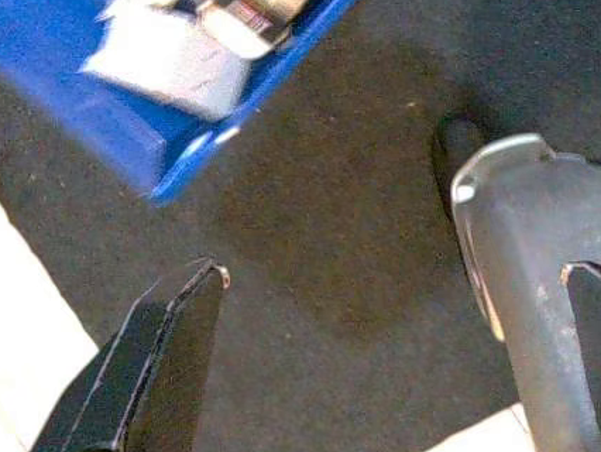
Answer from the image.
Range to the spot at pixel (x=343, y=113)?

62.7cm.

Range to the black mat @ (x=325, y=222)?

65.7cm.

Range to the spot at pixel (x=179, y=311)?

8.7cm.

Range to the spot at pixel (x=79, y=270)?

74.7cm.

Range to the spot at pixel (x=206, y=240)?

69.1cm.

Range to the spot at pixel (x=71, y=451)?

6.8cm.

